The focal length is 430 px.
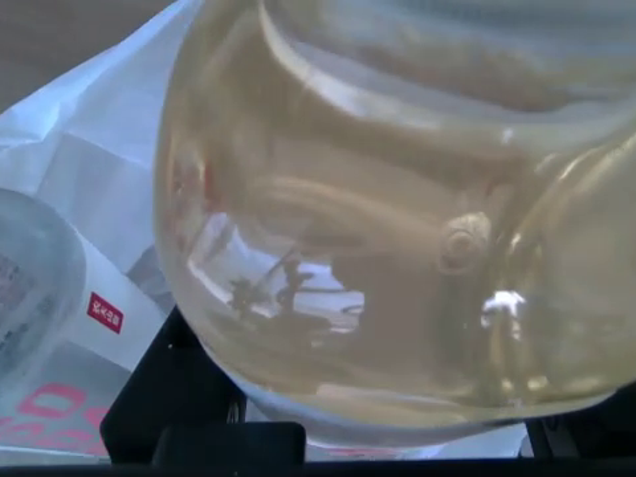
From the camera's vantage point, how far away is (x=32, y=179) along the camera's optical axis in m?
0.207

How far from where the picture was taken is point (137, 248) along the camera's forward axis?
0.243 metres

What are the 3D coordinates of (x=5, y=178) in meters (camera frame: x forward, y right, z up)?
(0.201, -0.144, 0.028)

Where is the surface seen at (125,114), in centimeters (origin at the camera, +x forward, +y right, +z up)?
(21.1, -9.3, 6.0)

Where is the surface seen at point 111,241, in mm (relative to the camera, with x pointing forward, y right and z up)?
(236, -112, -2)

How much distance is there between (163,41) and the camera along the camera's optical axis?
19.4cm

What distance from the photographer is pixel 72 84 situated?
198 millimetres

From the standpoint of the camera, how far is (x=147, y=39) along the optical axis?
192mm

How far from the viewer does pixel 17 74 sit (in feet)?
1.198

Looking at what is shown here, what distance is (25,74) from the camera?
1.196 ft

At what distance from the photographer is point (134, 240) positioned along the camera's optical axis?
0.242m

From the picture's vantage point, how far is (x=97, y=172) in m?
0.224
